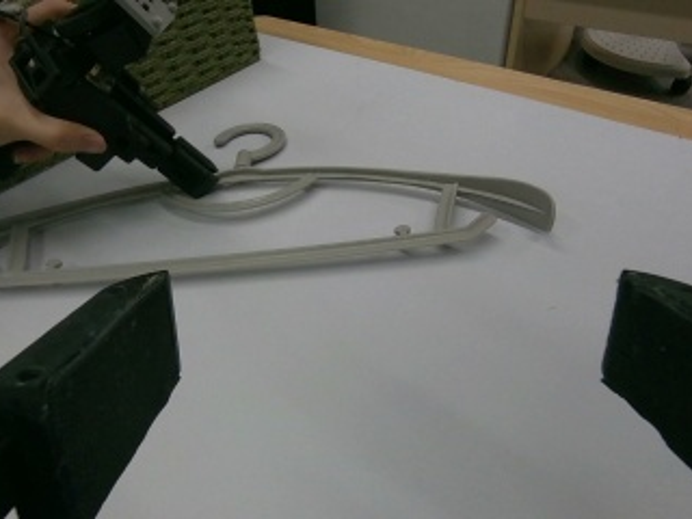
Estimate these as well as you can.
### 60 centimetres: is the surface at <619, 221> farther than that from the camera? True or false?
False.

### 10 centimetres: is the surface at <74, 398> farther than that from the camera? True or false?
False.

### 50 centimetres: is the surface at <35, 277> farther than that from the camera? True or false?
False.

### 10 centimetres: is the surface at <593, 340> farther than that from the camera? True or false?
True.

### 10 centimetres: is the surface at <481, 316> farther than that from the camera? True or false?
True.

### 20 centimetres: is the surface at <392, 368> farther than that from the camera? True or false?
True.

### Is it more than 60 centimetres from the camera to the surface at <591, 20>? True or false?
True.

